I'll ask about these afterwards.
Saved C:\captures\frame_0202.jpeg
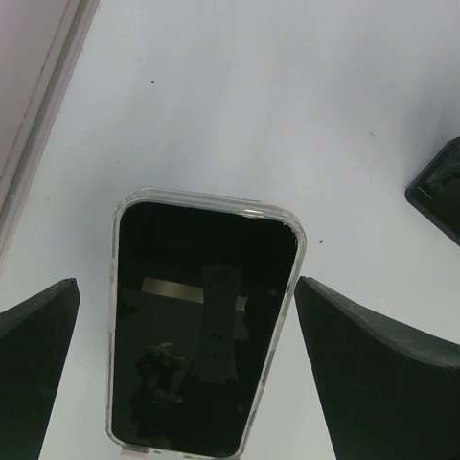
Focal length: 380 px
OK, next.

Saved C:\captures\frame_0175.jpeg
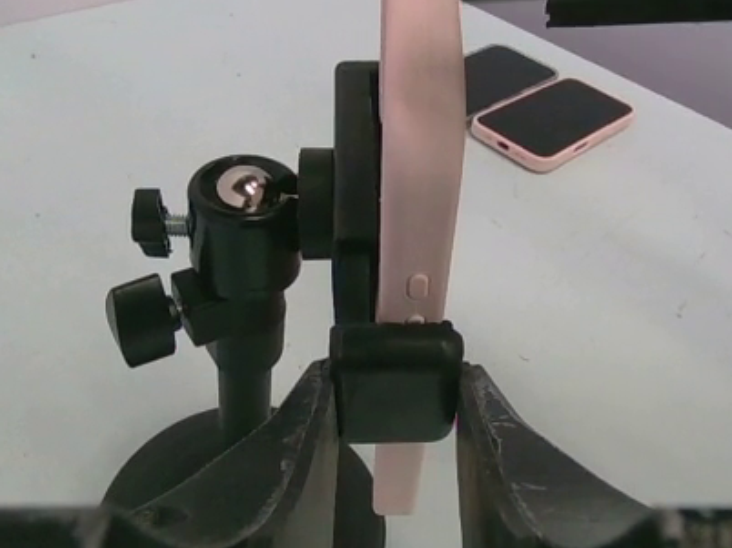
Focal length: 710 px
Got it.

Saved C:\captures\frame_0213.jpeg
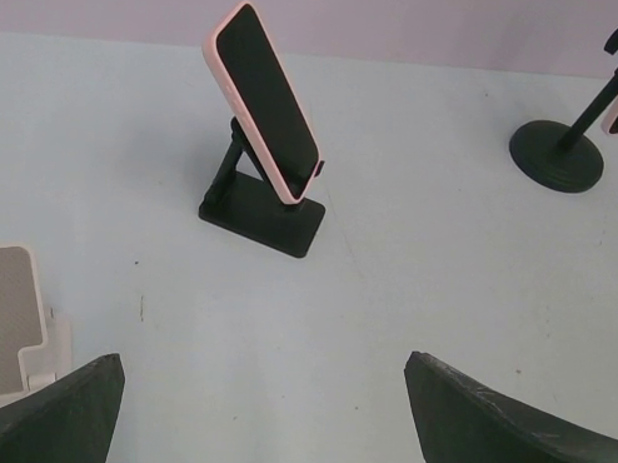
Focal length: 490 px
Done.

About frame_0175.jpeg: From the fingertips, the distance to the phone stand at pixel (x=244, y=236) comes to 5.6 cm.
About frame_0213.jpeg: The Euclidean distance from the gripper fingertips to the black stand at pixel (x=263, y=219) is 34.2 cm.
